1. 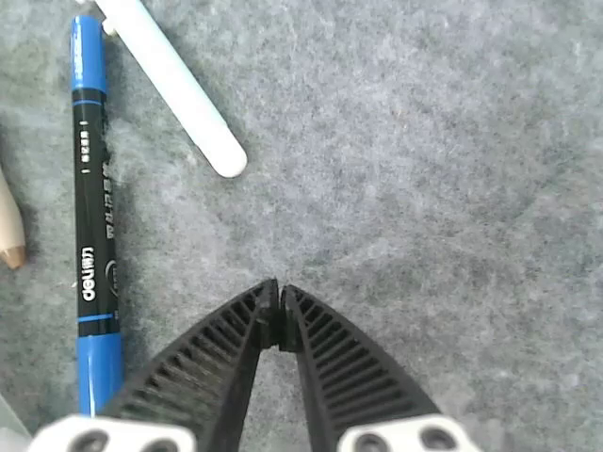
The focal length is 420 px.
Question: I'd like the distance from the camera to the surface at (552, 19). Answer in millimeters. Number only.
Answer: 174

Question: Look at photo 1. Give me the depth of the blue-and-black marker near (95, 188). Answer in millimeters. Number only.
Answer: 147

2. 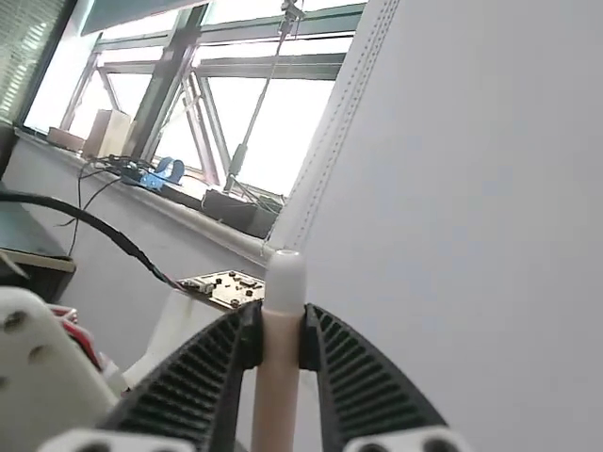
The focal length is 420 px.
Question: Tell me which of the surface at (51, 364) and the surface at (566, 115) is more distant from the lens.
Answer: surface at (566, 115)

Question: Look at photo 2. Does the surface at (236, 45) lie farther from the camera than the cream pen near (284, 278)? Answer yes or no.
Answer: Yes

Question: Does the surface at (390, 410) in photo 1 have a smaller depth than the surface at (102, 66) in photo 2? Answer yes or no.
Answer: Yes

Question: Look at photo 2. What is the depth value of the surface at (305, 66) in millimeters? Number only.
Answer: 1027

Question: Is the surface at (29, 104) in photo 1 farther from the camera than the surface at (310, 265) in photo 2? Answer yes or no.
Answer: No

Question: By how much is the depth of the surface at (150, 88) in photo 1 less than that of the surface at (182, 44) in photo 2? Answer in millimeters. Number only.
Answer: 1334

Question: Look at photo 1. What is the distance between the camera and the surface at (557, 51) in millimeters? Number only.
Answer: 172

